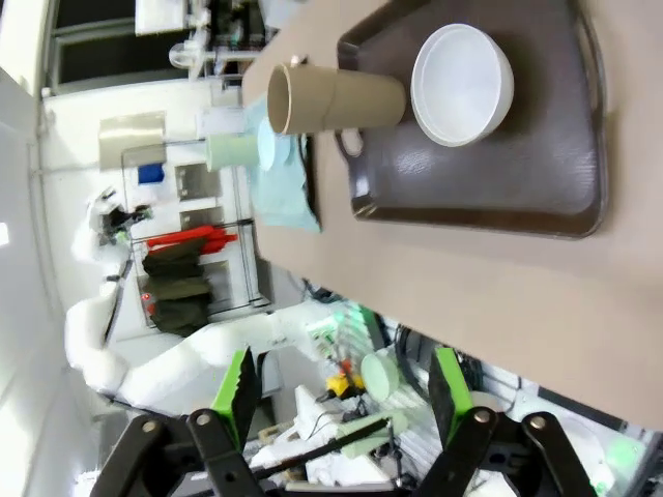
### how far is the point at (210,92) from the point at (413,298) in real life
[centimeters] Tell me briefly.
About 409.8 centimetres, straight-line.

### Give the depth of the point at (561,90) relative to the camera. [centimeters] Tell me briefly.
Looks like 27.1 centimetres.

### From where the camera stands, is the point at (413,298) or the point at (210,92) closer? Tell me briefly.
Should be the point at (413,298).

### Identify whichever of the point at (433,327) and the point at (173,166) lies farther from the camera. Tell me briefly.
It's the point at (173,166).

### Tell me how far into the scene the point at (516,290) sits, measured from the camera. [centimeters] Tell me briefly.
Close to 39.6 centimetres.

